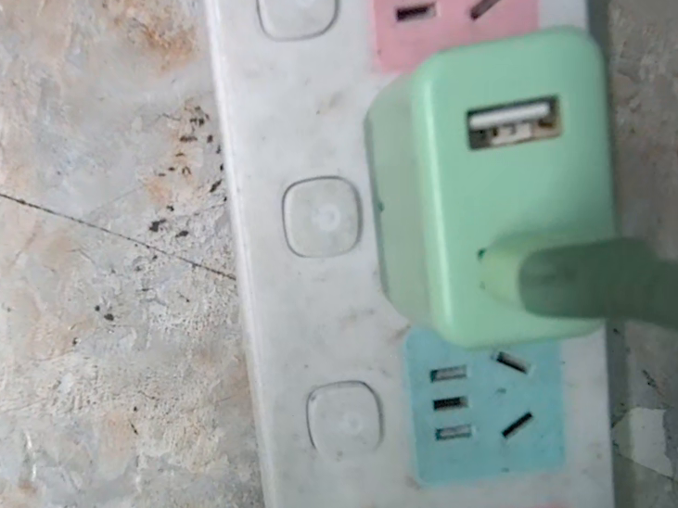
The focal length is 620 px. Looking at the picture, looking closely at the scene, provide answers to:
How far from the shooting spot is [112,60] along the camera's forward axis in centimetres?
15.2

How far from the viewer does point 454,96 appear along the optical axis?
0.303 ft

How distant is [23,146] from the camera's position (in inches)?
5.86

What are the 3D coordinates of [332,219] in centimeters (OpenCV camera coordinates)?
(-0.2, -0.6, 13.3)

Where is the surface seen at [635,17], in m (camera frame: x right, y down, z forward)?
(0.071, -0.054, 0.176)

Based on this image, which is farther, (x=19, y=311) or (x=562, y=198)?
(x=19, y=311)

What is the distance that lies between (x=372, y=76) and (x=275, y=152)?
24 mm

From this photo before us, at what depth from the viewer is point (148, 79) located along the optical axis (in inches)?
6.07

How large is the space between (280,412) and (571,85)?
0.081 m

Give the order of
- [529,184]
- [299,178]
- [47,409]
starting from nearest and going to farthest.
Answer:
[529,184]
[299,178]
[47,409]

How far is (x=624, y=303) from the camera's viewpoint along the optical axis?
0.067 m

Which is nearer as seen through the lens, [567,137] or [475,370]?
[567,137]

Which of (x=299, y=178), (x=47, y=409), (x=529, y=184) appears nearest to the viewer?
(x=529, y=184)

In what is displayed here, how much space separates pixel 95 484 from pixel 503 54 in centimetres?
13.8

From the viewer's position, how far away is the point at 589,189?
9.4cm

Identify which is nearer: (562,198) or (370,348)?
(562,198)

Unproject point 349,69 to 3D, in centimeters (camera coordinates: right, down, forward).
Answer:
(0.1, -3.5, 13.4)

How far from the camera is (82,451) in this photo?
0.515 feet

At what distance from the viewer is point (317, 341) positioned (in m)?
0.136

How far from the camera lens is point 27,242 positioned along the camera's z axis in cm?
15.1

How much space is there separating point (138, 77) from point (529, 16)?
0.088 meters

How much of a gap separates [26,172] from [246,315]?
0.069 m

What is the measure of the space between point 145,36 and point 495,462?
0.125m
